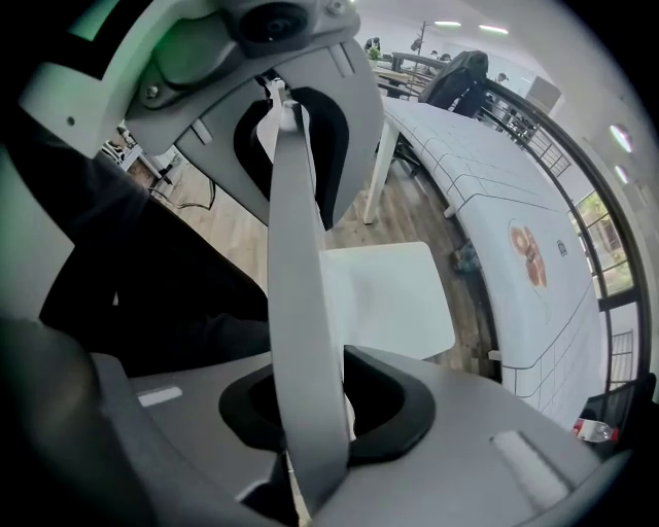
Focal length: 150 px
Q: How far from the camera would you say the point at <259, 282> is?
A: The depth is 926 mm.
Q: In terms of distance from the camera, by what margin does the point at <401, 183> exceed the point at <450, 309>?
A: Around 363 mm deeper.
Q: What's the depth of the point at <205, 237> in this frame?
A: I'd say 1055 mm.
